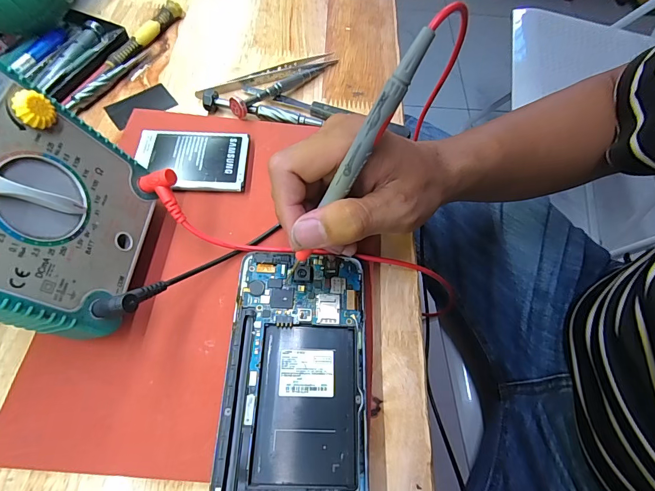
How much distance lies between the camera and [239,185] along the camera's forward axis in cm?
26.3

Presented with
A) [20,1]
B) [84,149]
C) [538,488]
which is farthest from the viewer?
[538,488]

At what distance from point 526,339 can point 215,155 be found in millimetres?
375

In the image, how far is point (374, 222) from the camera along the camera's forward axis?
0.187 meters

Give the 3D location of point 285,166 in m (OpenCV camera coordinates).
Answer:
(-0.021, -0.039, 0.184)

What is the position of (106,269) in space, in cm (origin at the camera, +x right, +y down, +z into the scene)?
(-11.8, 1.3, 19.9)

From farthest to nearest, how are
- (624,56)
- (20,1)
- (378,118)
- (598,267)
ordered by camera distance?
1. (624,56)
2. (598,267)
3. (20,1)
4. (378,118)

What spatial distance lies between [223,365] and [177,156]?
15.3cm

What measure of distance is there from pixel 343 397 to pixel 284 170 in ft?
0.415

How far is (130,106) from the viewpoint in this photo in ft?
1.017

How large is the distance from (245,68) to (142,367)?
26.9 centimetres

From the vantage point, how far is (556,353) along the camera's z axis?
0.376 meters

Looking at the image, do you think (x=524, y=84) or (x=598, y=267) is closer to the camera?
(x=598, y=267)

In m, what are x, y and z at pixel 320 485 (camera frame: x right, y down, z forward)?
(-0.003, 0.120, 0.186)

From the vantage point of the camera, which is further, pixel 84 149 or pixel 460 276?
pixel 460 276

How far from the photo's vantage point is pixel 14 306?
16.0 centimetres

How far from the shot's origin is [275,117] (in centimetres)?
30.3

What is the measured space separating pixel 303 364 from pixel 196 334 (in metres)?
0.065

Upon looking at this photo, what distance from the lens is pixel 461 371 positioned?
0.559 metres

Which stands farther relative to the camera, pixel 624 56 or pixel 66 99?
pixel 624 56

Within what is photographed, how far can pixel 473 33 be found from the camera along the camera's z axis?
1.915 m

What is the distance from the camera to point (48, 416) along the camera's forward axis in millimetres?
195

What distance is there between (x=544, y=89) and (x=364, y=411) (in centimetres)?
120.1
